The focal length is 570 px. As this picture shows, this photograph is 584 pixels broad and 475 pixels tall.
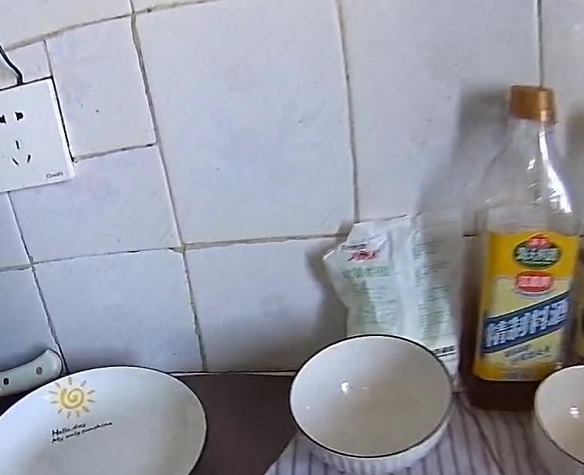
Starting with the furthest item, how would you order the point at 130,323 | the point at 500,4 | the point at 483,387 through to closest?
the point at 130,323, the point at 483,387, the point at 500,4

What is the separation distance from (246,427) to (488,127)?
312 millimetres

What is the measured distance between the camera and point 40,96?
0.421m

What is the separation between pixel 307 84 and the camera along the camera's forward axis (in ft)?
1.381

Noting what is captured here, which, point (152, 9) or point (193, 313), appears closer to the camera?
point (152, 9)

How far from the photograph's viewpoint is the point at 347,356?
43.5 centimetres

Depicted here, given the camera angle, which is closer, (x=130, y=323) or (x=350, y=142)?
(x=350, y=142)

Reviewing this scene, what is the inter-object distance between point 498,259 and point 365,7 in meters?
0.204

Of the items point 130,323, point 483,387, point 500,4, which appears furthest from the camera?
point 130,323

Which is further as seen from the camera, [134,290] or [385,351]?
[134,290]

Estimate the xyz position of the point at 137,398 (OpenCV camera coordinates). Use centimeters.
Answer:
(-12.7, 13.1, 44.8)

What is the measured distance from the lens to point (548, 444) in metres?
0.346

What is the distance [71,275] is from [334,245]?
235 millimetres

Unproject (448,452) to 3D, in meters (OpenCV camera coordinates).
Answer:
(0.125, 0.160, 0.410)

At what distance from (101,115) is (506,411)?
40.9cm

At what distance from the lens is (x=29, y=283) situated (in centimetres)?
49.8

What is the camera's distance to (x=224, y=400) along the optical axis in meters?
0.484

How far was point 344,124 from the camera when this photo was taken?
17.04 inches

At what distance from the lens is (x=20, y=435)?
1.355 ft

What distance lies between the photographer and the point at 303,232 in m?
0.473

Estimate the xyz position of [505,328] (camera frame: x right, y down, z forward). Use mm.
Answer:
(166, 63, 419)

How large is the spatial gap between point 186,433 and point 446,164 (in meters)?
0.288

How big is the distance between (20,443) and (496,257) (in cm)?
40.0
